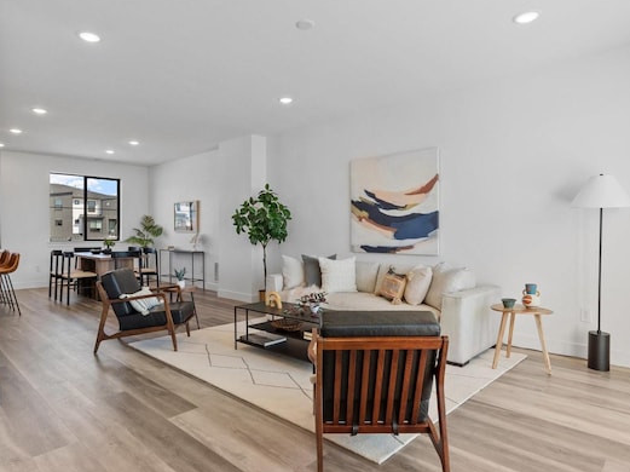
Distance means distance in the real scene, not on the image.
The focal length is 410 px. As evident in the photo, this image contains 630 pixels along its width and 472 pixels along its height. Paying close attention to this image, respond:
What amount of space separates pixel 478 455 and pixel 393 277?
2487 mm

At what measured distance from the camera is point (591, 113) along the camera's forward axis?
3924 mm

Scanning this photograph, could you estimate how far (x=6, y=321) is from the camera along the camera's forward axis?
5308 mm

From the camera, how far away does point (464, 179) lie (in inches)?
187

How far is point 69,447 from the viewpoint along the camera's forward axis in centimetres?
227

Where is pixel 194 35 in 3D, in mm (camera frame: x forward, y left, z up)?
(3377, 1015, 1677)

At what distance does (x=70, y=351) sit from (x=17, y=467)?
217 cm

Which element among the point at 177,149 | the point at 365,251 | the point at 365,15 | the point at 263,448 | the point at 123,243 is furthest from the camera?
the point at 123,243

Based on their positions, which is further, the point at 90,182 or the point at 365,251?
the point at 90,182

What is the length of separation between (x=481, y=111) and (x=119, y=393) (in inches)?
177

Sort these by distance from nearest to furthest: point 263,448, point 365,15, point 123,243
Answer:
point 263,448
point 365,15
point 123,243

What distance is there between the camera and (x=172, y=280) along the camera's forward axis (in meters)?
9.02

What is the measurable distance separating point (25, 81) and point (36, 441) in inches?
151

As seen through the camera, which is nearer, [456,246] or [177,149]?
[456,246]

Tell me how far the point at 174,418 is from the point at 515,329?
3555 millimetres

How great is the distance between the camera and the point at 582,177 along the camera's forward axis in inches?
157

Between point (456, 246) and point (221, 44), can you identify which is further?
point (456, 246)

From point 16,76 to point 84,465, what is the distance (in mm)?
4062

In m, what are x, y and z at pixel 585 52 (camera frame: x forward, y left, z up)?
(3.87, -2.50, 1.70)

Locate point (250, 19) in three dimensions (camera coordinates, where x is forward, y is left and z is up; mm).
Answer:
(3135, 498, 1671)

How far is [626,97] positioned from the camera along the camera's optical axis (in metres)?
3.75

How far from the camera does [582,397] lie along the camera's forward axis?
308cm

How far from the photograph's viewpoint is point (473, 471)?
6.97ft
